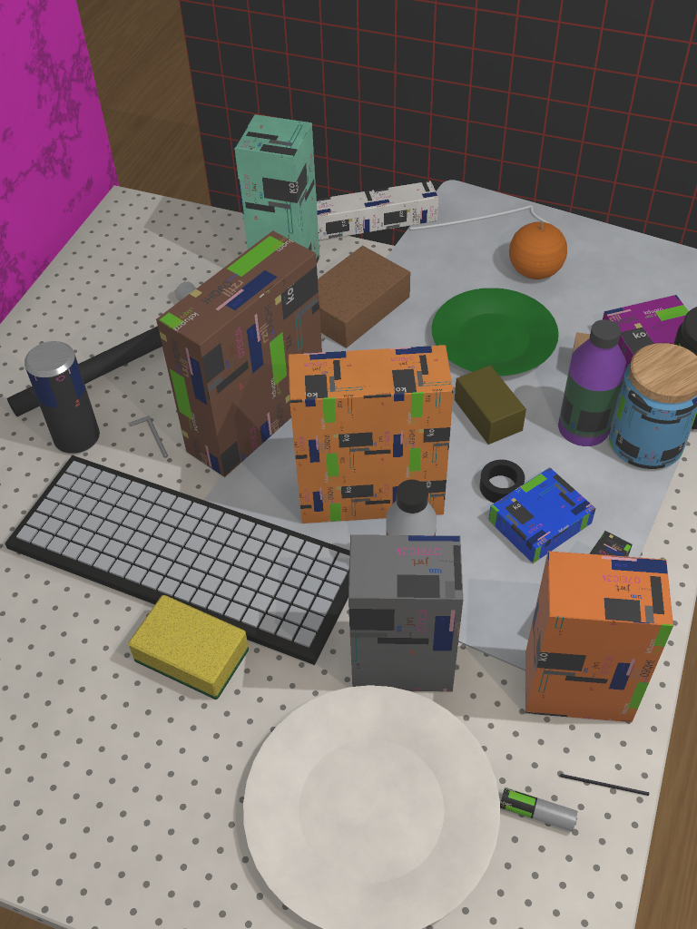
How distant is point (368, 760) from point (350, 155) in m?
1.071

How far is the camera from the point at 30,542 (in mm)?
1094

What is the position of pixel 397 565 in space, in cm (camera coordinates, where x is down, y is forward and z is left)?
(8.6, 88.2, -4.1)

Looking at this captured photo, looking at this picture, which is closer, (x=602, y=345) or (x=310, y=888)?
(x=310, y=888)

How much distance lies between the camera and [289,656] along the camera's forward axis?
1.021 meters

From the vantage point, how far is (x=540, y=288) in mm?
1343

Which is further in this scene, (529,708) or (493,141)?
(493,141)

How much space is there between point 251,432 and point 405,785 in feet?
1.391

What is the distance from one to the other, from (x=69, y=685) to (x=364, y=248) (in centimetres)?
65.7

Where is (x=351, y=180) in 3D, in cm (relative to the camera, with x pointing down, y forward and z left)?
(-47.1, 172.8, -0.5)

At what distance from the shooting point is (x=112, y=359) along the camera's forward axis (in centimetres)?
125.4

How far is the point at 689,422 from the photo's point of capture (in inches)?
43.27

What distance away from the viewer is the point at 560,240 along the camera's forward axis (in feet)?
4.301

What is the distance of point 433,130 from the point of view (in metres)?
1.601

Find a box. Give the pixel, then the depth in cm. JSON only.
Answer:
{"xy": [405, 611], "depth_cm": 87.7}

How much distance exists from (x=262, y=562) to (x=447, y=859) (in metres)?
0.344

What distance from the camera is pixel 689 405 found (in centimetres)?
107.3

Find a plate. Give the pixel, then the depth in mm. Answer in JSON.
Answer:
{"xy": [495, 330], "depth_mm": 1290}

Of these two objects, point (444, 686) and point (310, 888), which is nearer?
point (310, 888)
